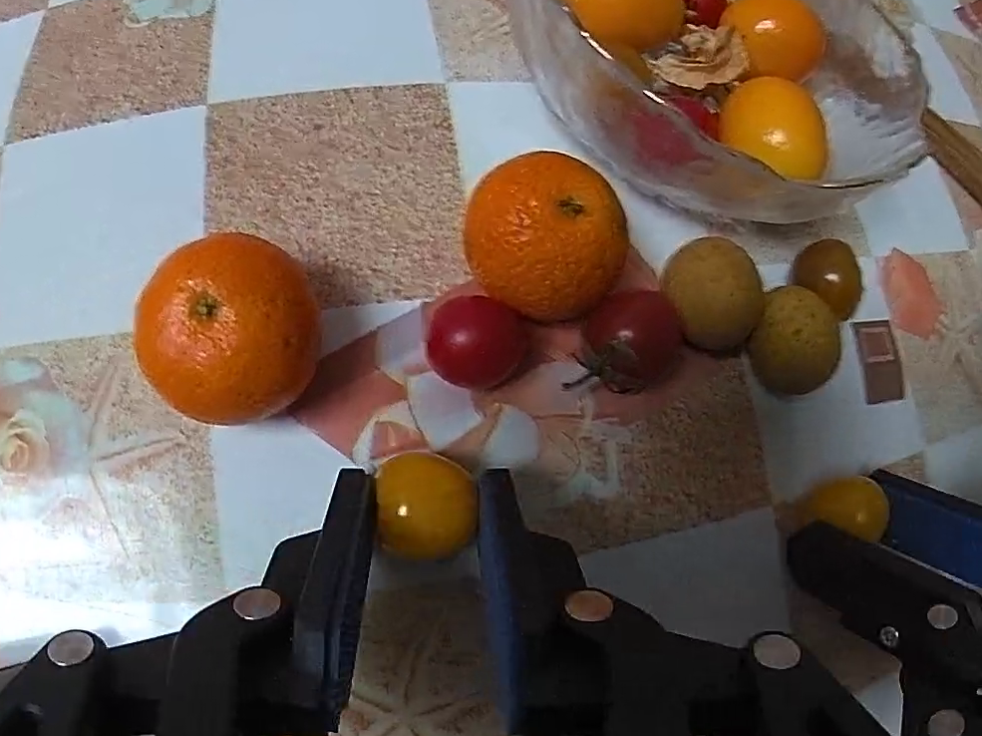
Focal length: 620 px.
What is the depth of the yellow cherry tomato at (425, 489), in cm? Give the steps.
True size ≈ 2.2 cm
Opposite edges: (423, 447), (430, 559)
Size in the image = √((430 − 423)² + (559 − 447)²) = 112 px
Depth = focal length × true size ÷ size in the image = 620 × 2.2 ÷ 112 = 12.2 cm
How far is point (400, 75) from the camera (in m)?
0.164
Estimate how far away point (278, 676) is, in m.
0.069
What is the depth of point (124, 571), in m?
0.120
